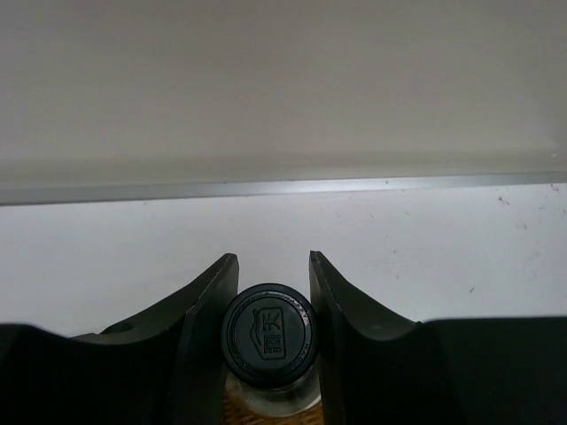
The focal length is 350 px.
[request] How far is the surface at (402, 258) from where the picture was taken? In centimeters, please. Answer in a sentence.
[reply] The surface at (402, 258) has a depth from the camera of 42.1 centimeters.
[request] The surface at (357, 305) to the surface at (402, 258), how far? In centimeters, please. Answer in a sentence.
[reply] The actual distance between the surface at (357, 305) and the surface at (402, 258) is close to 35.7 centimeters.
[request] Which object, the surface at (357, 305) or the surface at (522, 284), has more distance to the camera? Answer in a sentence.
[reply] Ranking the surface at (357, 305) and the surface at (522, 284) by depth, the farther comes out as the surface at (522, 284).
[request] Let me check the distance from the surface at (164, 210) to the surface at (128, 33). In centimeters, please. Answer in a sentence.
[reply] As the crow flies, the surface at (164, 210) to the surface at (128, 33) is 22.2 centimeters.
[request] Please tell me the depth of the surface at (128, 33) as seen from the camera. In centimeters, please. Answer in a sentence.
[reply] The surface at (128, 33) sits 28.3 centimeters from the camera.
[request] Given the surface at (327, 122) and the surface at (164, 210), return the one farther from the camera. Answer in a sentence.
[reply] Seen from the camera, of the surface at (327, 122) and the surface at (164, 210) the further one is the surface at (164, 210).
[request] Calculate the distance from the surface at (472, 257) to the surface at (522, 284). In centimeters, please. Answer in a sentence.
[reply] The surface at (472, 257) and the surface at (522, 284) sit about 6.1 centimeters from each other.
